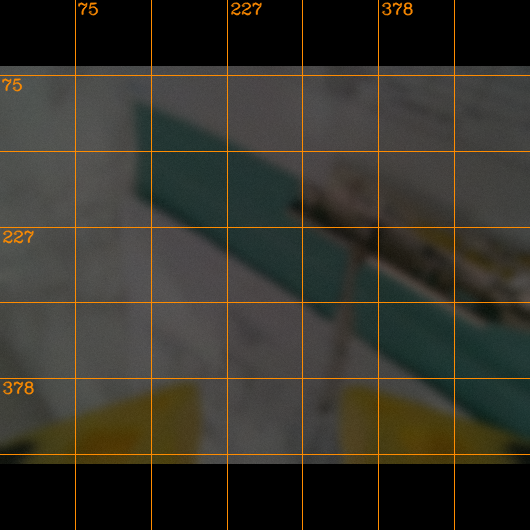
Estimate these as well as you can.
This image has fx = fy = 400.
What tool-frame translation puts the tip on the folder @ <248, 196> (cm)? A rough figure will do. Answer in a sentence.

To touch the folder @ <248, 196>, the robot must shift its gripper 1 cm left, 2 cm up and 10 cm forward.

